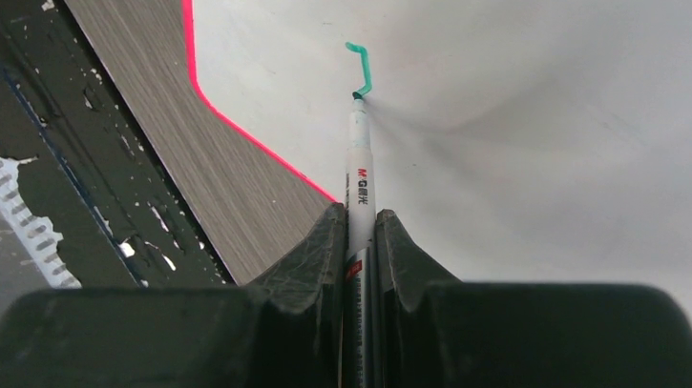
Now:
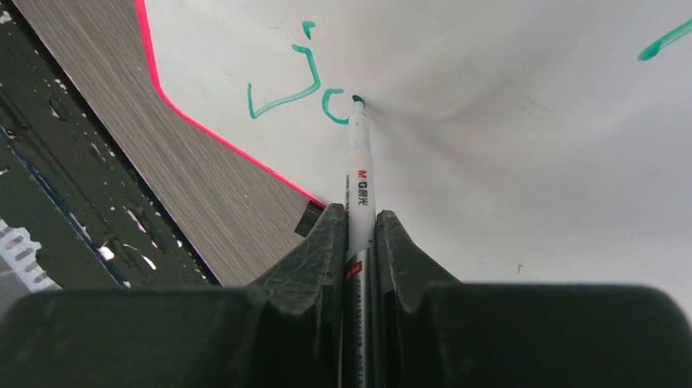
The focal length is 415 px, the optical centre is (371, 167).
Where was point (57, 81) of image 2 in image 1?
[93, 71]
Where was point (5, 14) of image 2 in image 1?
[48, 1]
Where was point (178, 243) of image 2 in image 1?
[201, 245]
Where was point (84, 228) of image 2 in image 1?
[107, 222]
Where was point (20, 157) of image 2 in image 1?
[50, 146]
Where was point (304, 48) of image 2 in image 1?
[359, 46]
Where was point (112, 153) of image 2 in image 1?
[141, 148]
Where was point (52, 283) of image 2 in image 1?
[70, 276]
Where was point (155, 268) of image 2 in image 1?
[174, 269]
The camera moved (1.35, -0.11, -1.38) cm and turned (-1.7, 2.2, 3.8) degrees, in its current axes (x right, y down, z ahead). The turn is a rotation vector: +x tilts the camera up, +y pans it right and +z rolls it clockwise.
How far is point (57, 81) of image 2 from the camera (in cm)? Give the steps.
Same point in image 1: (93, 71)
Lens distortion: small
Without the rotation = (93, 71) rotated by (1.7, -2.2, -3.8) degrees = (61, 75)
Shift in y = 75 − 81 = -6 px, too small to triangulate
Depth ≈ 29.0 cm
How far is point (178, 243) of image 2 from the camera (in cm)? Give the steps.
Same point in image 1: (201, 245)
Lens distortion: small
Without the rotation = (201, 245) rotated by (1.7, -2.2, -3.8) degrees = (188, 245)
Shift in x = 188 − 178 = 10 px
Pixels from centre = 188 − 371 = -183 px
Depth = (focal length × move right − pixels from centre × move ahead) ÷ shift = (415 × 1.35 − (-183) × (-1.38)) ÷ 10 = (560.25 − 252.54) ÷ 10 = 307.71 ÷ 10 = 30.8 cm
